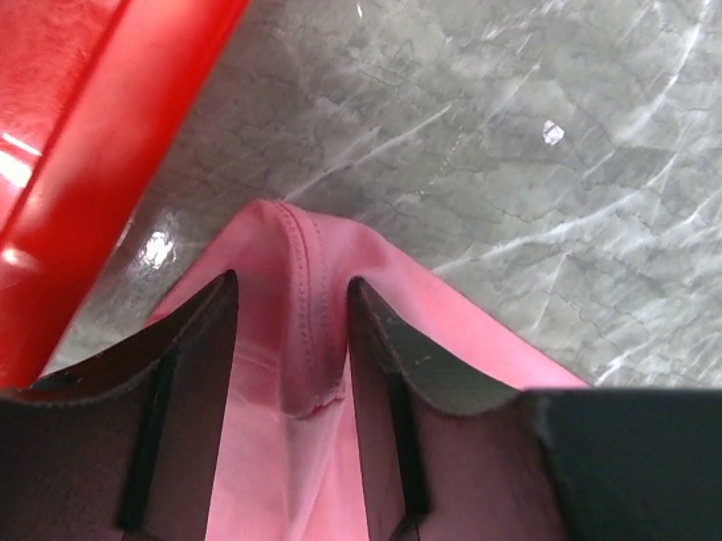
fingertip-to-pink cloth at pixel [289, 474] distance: 2.6 inches.
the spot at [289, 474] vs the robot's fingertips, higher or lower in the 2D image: Lower.
